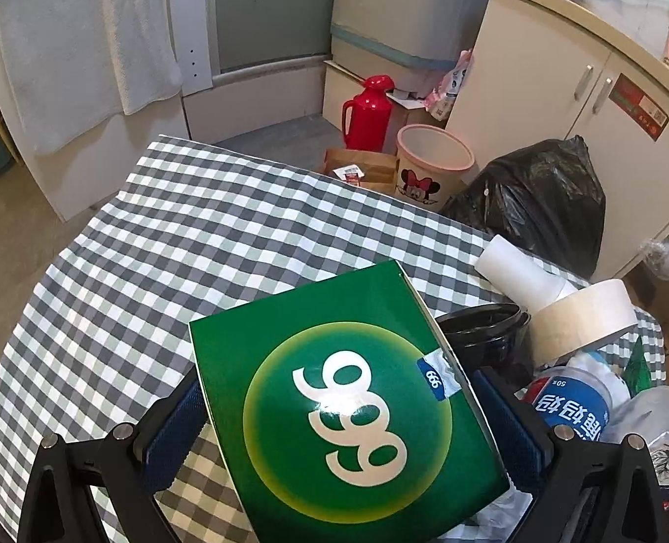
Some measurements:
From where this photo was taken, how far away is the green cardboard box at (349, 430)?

8.0 cm

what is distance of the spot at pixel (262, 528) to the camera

6.4 cm

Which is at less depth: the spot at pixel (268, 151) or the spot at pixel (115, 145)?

the spot at pixel (115, 145)

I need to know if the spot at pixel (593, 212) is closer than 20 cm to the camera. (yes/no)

no

